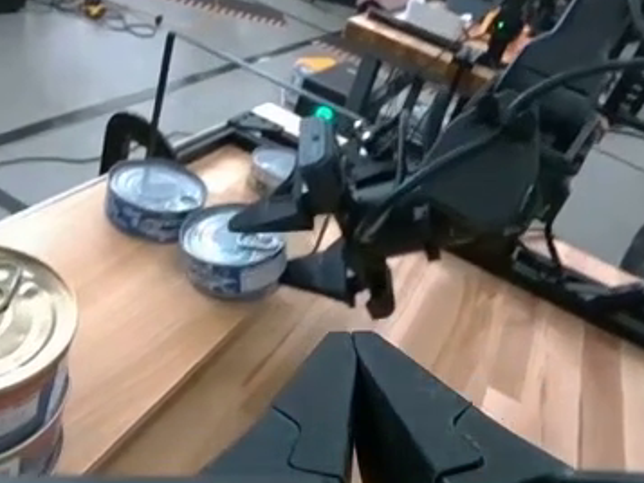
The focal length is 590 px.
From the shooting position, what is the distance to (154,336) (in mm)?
406

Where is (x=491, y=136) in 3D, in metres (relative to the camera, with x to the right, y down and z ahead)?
(0.095, -0.059, 0.334)

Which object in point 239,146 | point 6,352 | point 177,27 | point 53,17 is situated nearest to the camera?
point 6,352

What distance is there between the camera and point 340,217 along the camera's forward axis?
0.41 metres

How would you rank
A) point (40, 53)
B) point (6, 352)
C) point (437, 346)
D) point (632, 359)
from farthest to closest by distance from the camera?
point (40, 53) > point (632, 359) > point (437, 346) > point (6, 352)

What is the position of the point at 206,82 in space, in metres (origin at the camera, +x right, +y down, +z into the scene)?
(-0.640, -0.878, 3.223)

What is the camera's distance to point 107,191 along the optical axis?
49.4 cm

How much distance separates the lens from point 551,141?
38.1 centimetres

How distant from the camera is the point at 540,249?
750 mm

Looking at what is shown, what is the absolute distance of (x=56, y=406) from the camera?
22.8 cm

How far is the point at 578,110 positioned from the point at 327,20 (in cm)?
490.1

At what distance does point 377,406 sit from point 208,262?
374 millimetres

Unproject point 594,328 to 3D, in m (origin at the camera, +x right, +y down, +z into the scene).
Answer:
(0.315, 0.102, 0.683)

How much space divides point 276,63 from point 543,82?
3.55m

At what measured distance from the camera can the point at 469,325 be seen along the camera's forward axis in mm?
615

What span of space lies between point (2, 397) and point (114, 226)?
30.6cm

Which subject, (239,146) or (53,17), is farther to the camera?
(53,17)

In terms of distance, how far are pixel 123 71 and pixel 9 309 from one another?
3066mm

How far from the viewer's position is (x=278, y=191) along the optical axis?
1.412 ft

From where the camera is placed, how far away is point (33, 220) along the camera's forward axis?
0.47 m

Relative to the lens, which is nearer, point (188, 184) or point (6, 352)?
point (6, 352)

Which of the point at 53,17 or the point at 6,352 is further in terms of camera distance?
the point at 53,17

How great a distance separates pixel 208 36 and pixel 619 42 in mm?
3654
